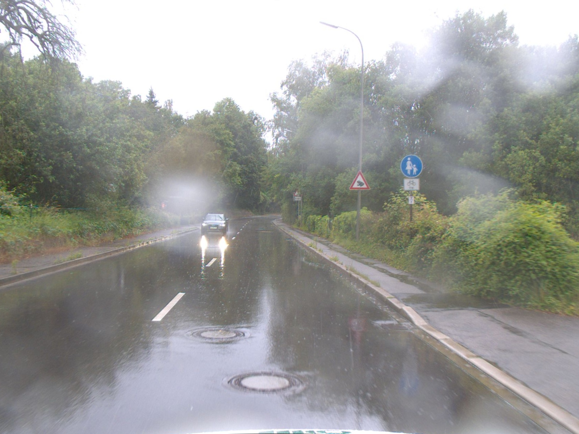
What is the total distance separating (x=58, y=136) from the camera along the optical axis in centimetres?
2298

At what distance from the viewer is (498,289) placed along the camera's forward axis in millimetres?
9918

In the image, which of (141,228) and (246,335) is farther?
(141,228)

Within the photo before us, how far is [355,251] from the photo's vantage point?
22861 mm

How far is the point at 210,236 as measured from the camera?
1699 inches

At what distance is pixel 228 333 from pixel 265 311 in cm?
190

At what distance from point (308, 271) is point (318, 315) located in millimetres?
41241

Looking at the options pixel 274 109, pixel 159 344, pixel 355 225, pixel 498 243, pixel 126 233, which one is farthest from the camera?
pixel 274 109

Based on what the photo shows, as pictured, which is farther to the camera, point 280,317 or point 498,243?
point 498,243

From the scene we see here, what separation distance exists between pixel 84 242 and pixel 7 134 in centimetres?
535

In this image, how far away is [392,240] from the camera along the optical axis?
18870mm

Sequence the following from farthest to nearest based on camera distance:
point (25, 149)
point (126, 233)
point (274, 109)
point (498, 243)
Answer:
point (274, 109) → point (126, 233) → point (25, 149) → point (498, 243)

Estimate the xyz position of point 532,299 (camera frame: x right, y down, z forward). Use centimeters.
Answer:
(374, 121, 910)

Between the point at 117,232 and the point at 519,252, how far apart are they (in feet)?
76.1

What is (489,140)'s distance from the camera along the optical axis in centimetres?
3221

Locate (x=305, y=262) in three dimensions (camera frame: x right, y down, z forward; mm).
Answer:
(1426, 3904, 53348)

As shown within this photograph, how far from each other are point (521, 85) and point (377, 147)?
933cm

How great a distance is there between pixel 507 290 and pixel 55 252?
47.9 ft

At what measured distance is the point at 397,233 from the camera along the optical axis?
18.0 meters

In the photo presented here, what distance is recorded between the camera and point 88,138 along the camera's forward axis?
24.5m

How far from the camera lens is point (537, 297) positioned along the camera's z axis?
29.8 feet

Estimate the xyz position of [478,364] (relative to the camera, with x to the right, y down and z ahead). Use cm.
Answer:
(199, 148, 620)

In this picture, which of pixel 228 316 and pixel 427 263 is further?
pixel 427 263
